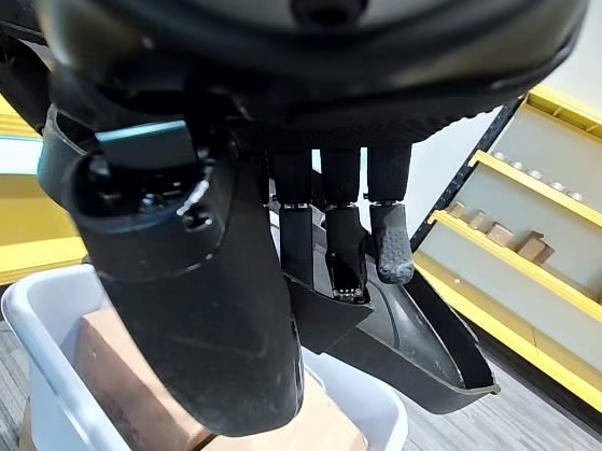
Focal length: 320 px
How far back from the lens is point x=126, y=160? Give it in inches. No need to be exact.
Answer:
roughly 2 inches
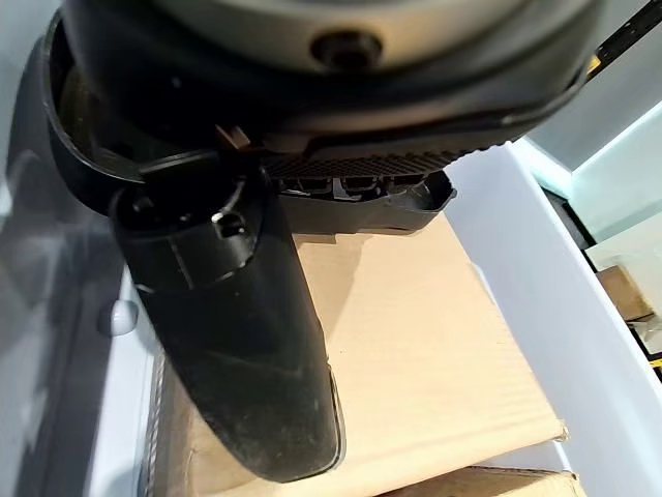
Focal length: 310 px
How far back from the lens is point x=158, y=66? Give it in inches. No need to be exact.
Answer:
roughly 2 inches
